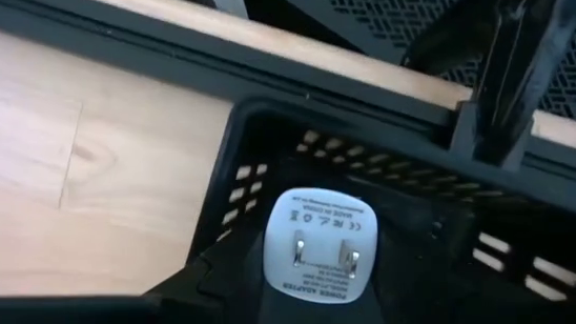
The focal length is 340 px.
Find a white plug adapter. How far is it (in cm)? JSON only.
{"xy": [320, 244], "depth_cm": 9.1}
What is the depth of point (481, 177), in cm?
8.5
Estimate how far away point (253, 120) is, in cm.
8.6
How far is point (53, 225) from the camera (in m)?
0.146
